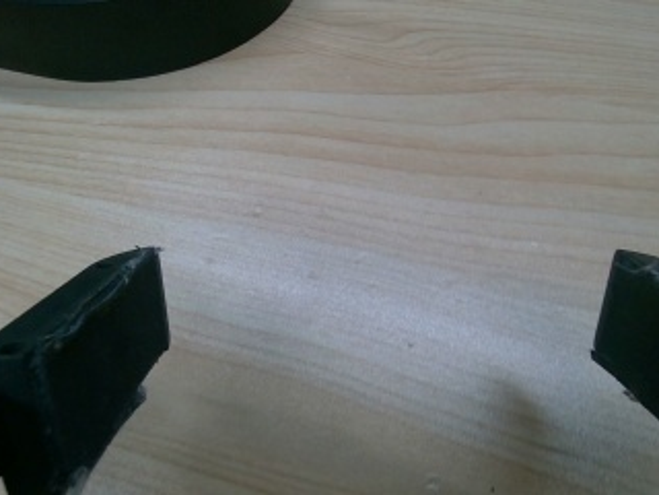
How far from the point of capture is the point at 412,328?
117mm

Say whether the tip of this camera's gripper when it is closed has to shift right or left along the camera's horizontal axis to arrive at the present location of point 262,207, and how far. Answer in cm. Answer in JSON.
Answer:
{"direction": "left", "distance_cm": 3.2}

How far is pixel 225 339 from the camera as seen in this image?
0.383 feet

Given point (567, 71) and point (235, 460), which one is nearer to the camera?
point (235, 460)

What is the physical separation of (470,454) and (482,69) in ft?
0.452

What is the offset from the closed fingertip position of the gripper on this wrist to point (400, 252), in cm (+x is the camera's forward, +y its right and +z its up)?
(1.7, 0.9, 0.5)

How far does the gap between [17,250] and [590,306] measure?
6.40 inches

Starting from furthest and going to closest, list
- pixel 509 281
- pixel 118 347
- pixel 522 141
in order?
1. pixel 522 141
2. pixel 509 281
3. pixel 118 347

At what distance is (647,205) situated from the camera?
136 mm

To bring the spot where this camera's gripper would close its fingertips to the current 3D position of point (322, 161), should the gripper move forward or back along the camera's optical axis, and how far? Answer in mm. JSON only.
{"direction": "forward", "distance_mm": 35}

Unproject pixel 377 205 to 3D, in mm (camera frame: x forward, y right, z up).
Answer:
(138, 15, 13)

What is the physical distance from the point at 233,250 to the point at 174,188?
3.1 cm

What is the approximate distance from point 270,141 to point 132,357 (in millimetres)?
93

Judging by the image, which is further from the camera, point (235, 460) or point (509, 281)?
point (509, 281)

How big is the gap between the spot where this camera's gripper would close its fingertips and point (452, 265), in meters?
0.027

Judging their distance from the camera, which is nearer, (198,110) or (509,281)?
(509,281)

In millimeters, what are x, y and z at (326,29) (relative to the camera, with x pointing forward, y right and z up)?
(184, -1, 90)

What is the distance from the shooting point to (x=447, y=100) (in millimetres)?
162

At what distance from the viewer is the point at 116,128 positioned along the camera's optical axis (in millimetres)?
156

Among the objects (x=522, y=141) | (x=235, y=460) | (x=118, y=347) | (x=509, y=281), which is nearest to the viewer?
(x=118, y=347)

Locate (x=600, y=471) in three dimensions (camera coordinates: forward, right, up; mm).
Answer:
(99, 61, -50)

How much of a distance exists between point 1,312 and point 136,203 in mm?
46

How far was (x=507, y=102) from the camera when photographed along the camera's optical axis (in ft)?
0.527

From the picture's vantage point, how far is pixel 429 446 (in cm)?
10.2

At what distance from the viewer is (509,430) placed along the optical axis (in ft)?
0.340

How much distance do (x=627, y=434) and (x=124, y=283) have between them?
114 mm

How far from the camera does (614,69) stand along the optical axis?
170 mm
